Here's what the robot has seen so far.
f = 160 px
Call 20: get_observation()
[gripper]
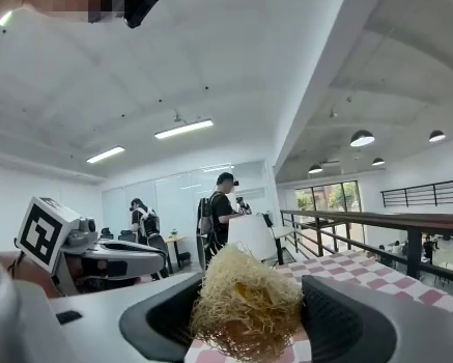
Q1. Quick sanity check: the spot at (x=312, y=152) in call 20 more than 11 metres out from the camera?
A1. No.

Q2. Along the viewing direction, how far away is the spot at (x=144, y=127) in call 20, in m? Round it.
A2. 4.0

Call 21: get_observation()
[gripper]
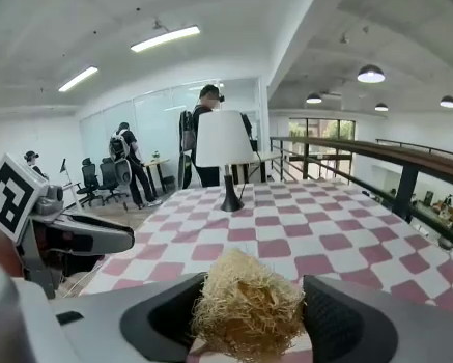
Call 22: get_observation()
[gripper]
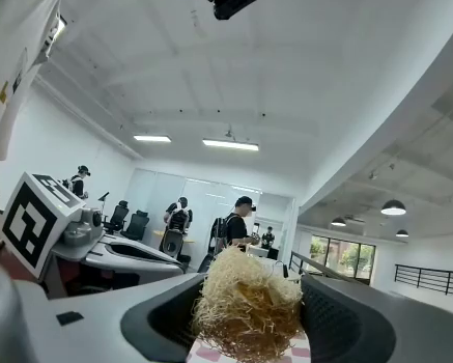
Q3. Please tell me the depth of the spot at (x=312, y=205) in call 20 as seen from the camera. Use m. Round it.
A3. 6.1

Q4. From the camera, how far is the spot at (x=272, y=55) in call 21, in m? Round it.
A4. 2.7

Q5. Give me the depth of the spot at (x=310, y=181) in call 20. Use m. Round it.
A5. 6.2

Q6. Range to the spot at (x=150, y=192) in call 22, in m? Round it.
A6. 4.8

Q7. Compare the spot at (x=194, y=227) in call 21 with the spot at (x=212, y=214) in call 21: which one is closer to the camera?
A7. spot at (x=194, y=227) in call 21

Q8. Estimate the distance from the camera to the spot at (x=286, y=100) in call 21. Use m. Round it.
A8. 5.7

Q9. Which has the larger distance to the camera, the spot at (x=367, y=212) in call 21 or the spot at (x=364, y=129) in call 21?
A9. spot at (x=364, y=129) in call 21

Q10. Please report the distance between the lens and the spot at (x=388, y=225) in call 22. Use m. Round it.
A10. 4.0

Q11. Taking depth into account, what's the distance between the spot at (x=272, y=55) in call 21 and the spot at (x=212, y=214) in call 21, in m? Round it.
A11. 3.5

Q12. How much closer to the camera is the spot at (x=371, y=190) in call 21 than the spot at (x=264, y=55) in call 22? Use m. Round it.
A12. 1.5

